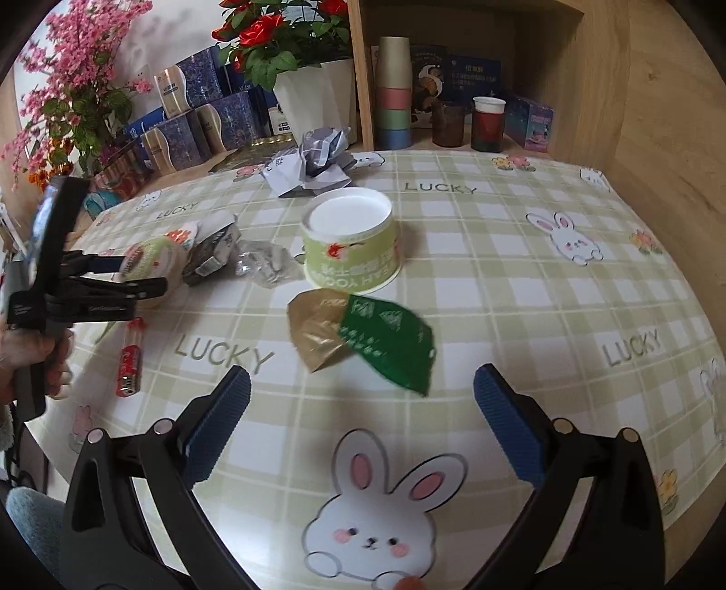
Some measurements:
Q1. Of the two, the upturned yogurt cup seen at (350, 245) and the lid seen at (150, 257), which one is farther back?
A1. the lid

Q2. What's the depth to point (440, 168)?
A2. 14.3 inches

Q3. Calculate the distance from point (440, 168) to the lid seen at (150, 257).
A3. 15.2 inches

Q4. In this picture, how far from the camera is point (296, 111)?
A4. 16.8 inches

